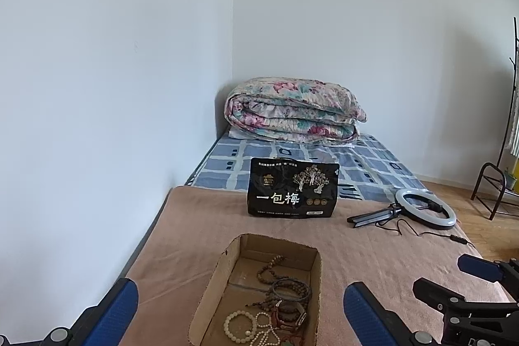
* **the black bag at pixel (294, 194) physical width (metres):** 0.151
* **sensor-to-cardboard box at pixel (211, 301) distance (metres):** 0.398
